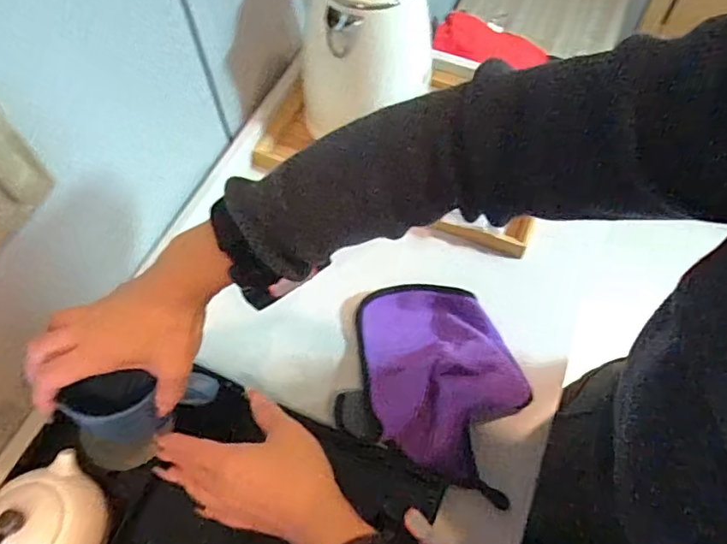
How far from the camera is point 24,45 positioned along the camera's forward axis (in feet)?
1.55

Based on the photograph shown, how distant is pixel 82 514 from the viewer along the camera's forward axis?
15.73 inches

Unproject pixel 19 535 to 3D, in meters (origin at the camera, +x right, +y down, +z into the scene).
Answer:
(-0.235, 0.180, 0.374)

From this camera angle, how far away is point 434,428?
478 mm

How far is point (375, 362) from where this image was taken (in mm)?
520

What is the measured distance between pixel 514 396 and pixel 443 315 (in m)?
0.10

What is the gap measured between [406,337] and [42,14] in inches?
16.69

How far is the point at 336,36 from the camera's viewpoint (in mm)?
515

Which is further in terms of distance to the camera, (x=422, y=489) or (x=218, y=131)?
(x=218, y=131)

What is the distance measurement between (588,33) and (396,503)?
1.47 metres

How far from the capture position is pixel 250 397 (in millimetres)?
425

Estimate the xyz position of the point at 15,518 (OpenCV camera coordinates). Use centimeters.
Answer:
(-23.5, 16.7, 37.1)

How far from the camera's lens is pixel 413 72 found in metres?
0.57

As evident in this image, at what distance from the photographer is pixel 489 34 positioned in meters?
0.89

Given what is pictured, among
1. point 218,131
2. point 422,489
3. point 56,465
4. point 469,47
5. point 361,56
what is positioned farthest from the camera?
point 469,47

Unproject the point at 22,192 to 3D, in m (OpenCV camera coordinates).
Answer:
(-0.231, -0.054, 0.372)

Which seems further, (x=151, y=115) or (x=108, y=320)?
(x=151, y=115)

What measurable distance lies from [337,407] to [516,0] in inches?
49.68

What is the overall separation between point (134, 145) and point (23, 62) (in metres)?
0.12

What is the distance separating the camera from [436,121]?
0.32 metres

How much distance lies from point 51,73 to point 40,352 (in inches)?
10.73

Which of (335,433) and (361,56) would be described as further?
(361,56)

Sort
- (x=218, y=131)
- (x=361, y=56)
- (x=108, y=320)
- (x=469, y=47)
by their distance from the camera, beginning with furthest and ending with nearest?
(x=469, y=47)
(x=218, y=131)
(x=361, y=56)
(x=108, y=320)
